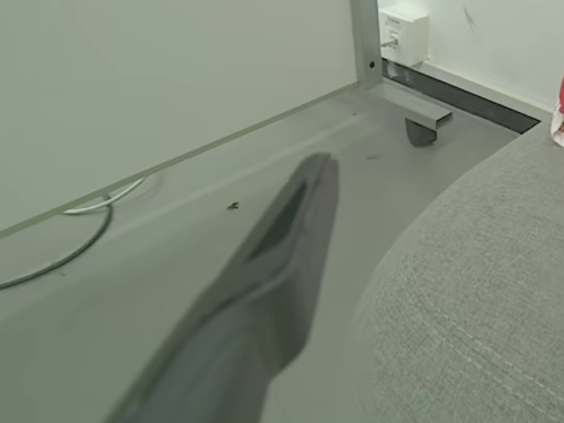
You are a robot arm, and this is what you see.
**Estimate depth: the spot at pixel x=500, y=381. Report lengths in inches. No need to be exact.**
11

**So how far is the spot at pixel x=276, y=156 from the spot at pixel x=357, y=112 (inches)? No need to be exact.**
7

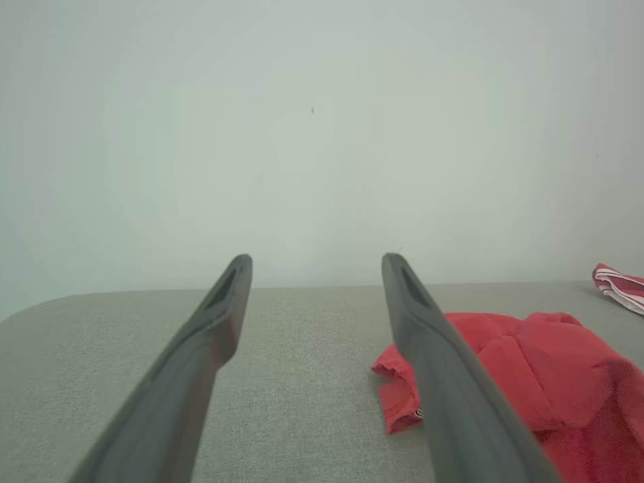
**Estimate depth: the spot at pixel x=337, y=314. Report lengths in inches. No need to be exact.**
15

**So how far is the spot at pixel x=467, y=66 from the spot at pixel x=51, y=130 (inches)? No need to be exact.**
26

